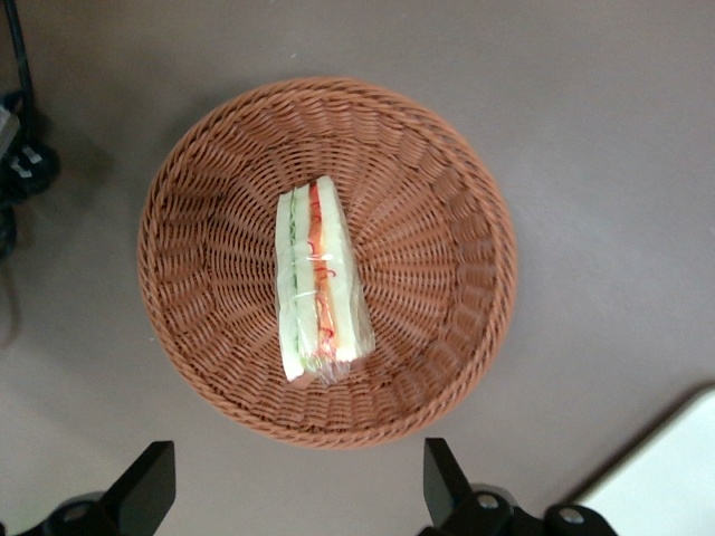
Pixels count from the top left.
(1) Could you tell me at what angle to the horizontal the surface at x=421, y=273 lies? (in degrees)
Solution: 9°
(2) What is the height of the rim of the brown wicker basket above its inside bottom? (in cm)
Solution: 4.3 cm
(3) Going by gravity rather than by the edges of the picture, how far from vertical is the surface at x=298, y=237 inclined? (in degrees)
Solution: 39°
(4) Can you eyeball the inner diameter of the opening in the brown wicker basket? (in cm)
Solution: 27.2 cm
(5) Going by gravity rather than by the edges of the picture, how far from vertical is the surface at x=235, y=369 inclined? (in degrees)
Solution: 41°
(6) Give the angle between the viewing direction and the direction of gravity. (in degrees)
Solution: 13°
